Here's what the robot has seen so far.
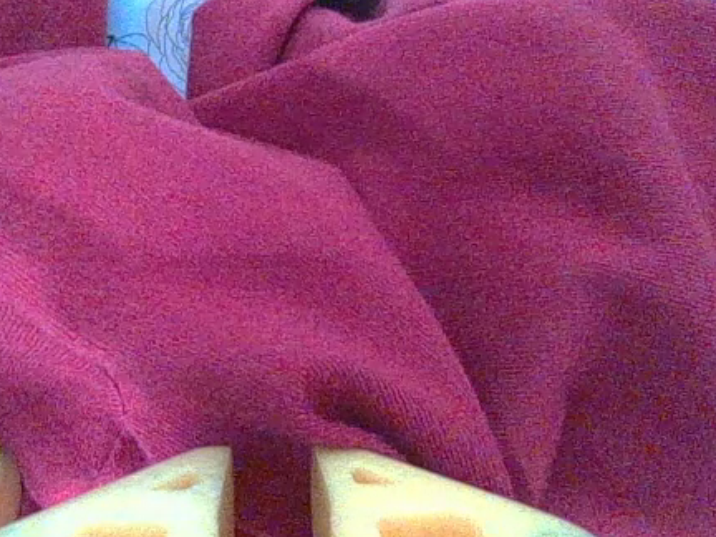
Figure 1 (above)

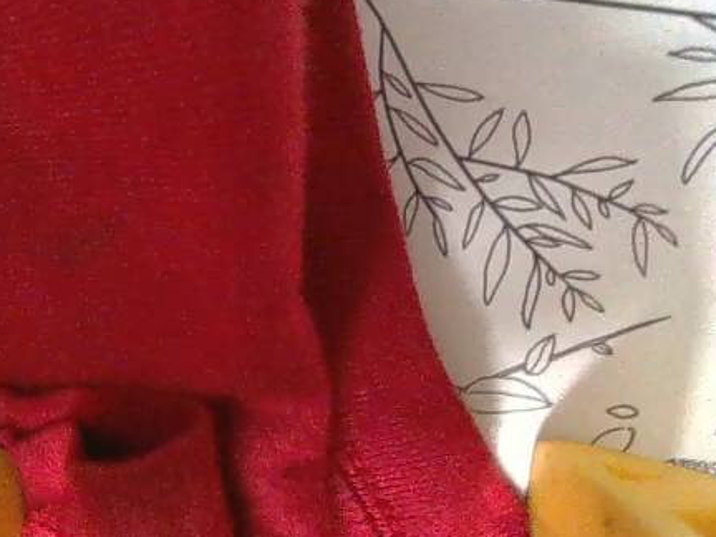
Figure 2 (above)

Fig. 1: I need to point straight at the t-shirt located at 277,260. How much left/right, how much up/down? 0.001 metres to the right and 0.027 metres up
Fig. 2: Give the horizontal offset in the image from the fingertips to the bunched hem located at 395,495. 0.016 metres to the right
